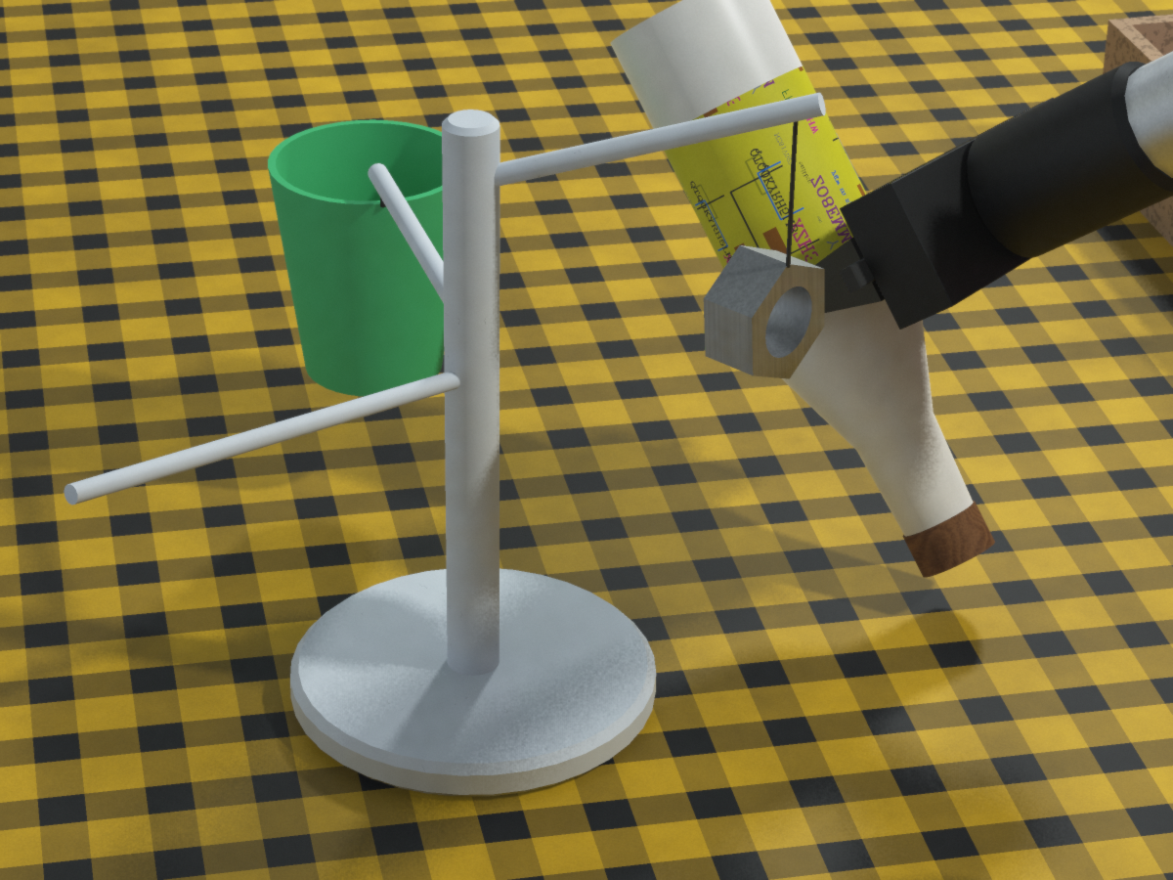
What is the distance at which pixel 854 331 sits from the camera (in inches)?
43.75

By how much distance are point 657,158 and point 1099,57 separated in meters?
0.28

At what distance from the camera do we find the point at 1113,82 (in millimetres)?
1025

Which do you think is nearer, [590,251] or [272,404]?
[272,404]

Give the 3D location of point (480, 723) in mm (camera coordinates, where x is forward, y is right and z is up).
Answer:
(1060, -37, -98)

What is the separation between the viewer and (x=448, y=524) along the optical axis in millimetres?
1060

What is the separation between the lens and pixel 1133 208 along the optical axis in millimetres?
1040

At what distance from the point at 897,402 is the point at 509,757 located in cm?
20.3

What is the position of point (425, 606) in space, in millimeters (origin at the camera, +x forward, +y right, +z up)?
(1124, -59, -61)

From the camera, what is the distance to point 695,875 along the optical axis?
1.01m

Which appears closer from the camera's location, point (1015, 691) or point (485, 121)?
point (485, 121)

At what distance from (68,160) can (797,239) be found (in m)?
0.51

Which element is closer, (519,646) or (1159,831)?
(1159,831)

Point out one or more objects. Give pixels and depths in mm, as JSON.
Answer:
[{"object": "cup", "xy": [361, 252], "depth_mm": 1142}]

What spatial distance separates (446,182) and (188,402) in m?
0.32

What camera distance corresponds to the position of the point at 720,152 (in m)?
1.11

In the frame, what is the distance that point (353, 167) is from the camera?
119.8cm

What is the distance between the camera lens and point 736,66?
110.7cm
